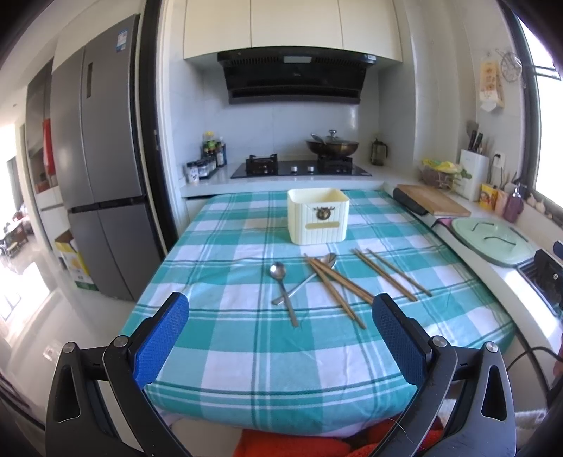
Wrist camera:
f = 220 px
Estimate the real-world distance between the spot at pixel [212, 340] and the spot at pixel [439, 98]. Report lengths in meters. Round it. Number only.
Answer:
1.52
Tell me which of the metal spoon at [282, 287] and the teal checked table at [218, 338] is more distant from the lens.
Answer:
metal spoon
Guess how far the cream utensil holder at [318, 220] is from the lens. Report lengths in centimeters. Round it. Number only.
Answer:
58
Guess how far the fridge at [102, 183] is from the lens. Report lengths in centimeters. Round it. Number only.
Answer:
91
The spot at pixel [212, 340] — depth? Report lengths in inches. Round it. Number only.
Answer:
13
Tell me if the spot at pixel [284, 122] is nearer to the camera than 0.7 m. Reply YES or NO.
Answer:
NO
